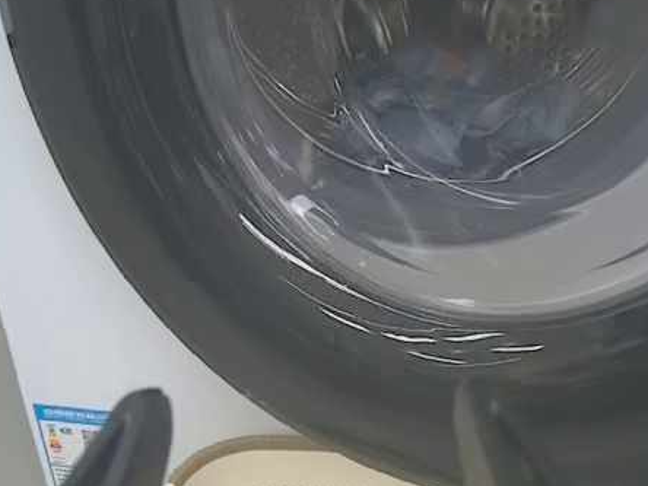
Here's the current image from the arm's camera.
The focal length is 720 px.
Between the point at <8, 451> and the point at <40, 174>, which is at greater depth?
(A) the point at <8, 451> (B) the point at <40, 174>
-> A
The point at <60, 419> — depth?
(A) 546 mm (B) 293 mm
-> A
What's the z-distance of the point at <120, 367> from the camera?
(A) 165 mm (B) 290 mm (C) 510 mm (D) 898 mm
-> C
Is the point at <50, 207> in excess of 300 mm from the lens?
(A) Yes (B) No
-> A
Give the depth of the point at <40, 391> relative to the camera.
(A) 531 mm (B) 248 mm
-> A
Give an estimate of the distance between the point at <40, 174> and the point at <120, 367>.
(A) 154 mm (B) 276 mm (C) 497 mm (D) 86 mm
-> A
